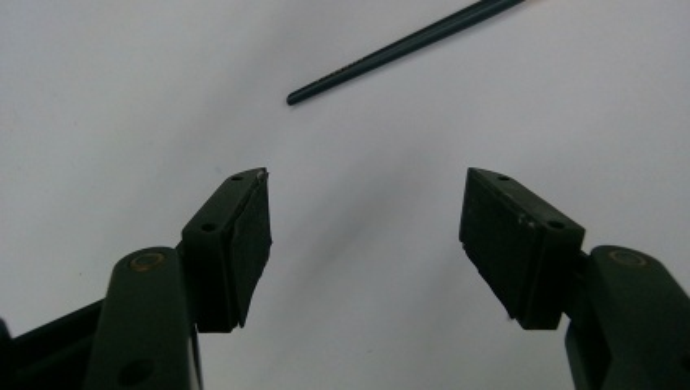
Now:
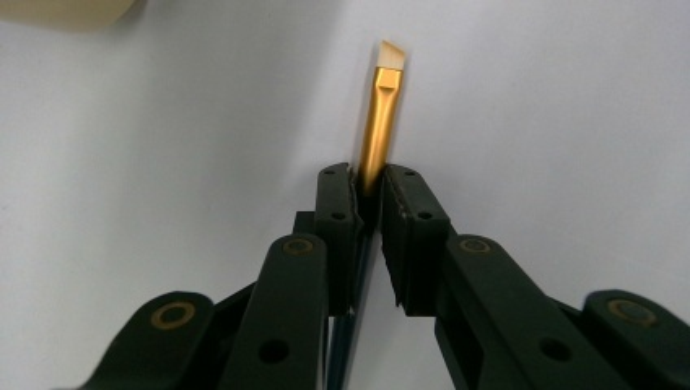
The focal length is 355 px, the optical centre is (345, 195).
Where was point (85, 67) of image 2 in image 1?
out of view
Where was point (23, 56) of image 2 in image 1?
out of view
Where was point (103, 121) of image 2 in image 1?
out of view
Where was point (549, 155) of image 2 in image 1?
[665, 19]
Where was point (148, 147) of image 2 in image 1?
out of view
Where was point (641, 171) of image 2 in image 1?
out of view
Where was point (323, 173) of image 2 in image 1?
on the gripper
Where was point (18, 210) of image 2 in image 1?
out of view
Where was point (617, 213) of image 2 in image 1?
out of view
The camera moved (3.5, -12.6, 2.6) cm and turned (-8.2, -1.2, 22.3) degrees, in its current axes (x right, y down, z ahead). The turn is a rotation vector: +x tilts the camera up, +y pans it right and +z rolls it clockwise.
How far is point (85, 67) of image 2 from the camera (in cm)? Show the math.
In image 1: out of view, so can't triangulate
Estimated depth ≈ 9.7 cm
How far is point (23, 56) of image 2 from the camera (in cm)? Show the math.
In image 1: out of view, so can't triangulate
Estimated depth ≈ 9.6 cm
